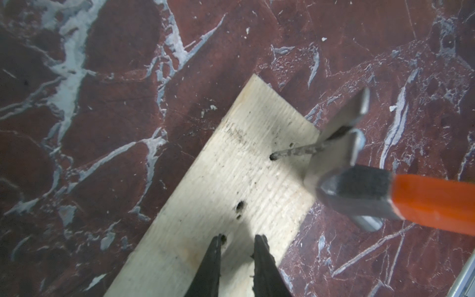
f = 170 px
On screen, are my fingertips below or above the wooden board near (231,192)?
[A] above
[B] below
[B]
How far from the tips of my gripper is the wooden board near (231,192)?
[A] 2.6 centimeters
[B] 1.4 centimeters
[A]
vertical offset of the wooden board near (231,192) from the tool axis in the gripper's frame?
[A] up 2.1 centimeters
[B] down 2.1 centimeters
[A]
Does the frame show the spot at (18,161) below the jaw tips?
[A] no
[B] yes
[A]
